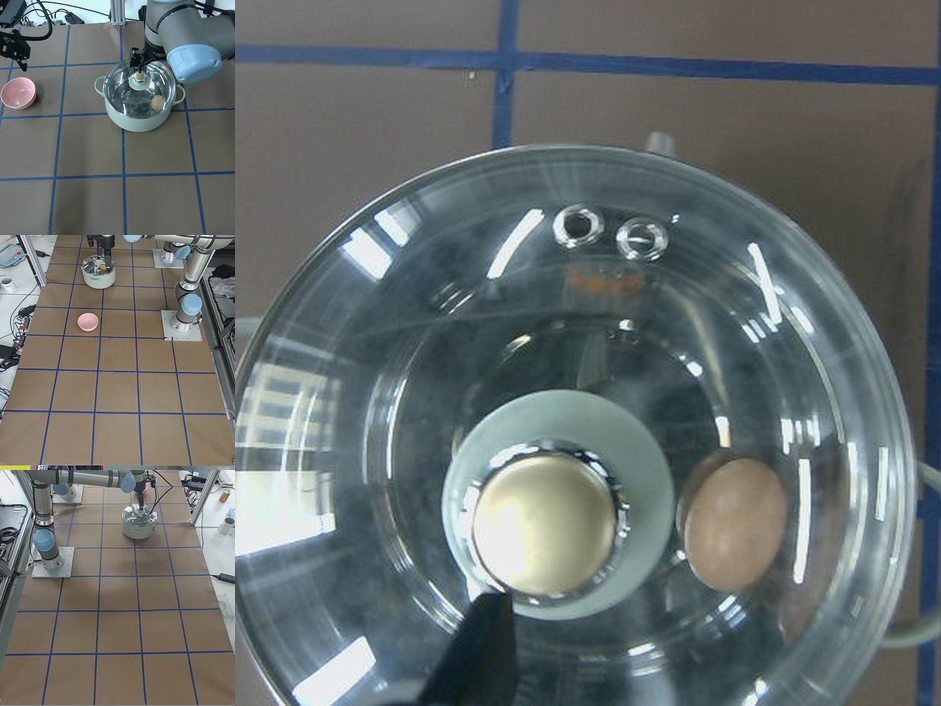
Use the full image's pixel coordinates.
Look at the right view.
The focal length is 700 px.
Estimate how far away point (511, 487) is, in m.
0.18
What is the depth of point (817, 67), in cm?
38.0
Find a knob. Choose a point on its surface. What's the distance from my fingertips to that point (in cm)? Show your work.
Where the fingertips would meet: pixel (723, 601), depth ≈ 16.0 cm
Knob: pixel (546, 524), depth ≈ 18.2 cm
Ahead = object depth - fingertip depth = 18.2 - 16.0 = 2.2 cm
Right of the fingertips ≈ -4.4 cm
Down from the fingertips ≈ -1.1 cm
Distance = sqrt(ahead^2 + right^2 + down^2) = sqrt(2.2^2 + (-4.4)^2 + (-1.1)^2) = 5.0 cm
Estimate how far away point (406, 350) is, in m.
0.27
